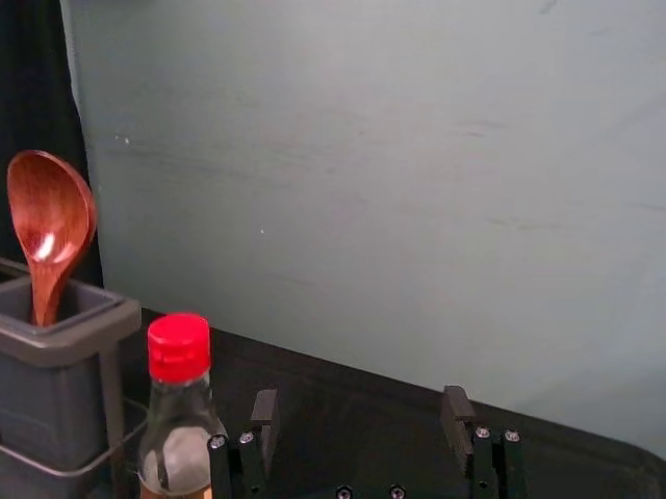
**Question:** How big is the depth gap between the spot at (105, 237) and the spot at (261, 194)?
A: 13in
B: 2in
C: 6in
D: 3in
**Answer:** C

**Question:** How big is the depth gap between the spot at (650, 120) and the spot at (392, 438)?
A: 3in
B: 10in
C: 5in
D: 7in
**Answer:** D

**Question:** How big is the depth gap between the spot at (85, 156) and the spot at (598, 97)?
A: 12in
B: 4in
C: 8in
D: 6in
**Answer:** A

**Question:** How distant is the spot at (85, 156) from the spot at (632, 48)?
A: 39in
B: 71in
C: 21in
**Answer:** A

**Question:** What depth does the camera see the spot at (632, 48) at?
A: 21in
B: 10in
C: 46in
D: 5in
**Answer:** A

